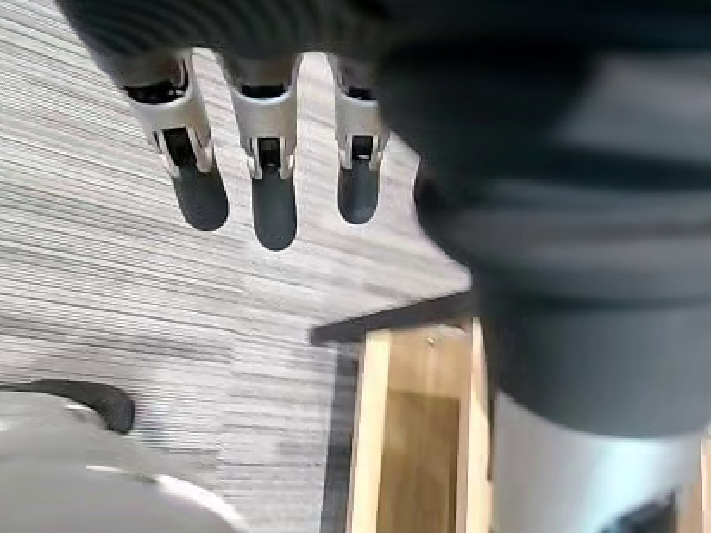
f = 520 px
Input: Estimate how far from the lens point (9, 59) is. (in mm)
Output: 510 mm from the camera.
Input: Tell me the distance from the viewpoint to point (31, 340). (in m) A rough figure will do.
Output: It's roughly 0.47 m from the lens.
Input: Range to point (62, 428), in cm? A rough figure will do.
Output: 29 cm from the camera.
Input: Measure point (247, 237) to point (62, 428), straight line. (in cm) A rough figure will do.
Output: Approximately 34 cm.
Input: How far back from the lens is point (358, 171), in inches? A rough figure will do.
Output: Close to 7 in.
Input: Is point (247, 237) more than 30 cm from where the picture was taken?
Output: Yes.
